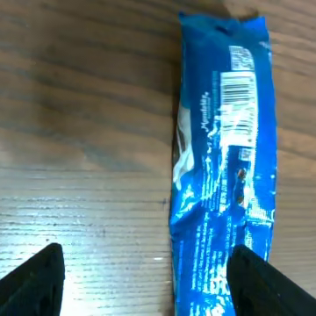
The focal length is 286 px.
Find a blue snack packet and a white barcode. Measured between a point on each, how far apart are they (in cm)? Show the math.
Blue snack packet: pixel (221, 168), depth ≈ 13.8 cm
White barcode: pixel (240, 86), depth ≈ 12.9 cm
Difference across the image ≈ 3.8 cm
Depth difference = 13.8 − 12.9 = 0.9 cm
Total distance = √(difference across the image² + depth difference²) = √(3.8² + 0.9²) = 3.9 cm
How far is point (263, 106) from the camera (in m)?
0.13
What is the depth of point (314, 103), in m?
0.19
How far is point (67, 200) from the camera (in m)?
0.15
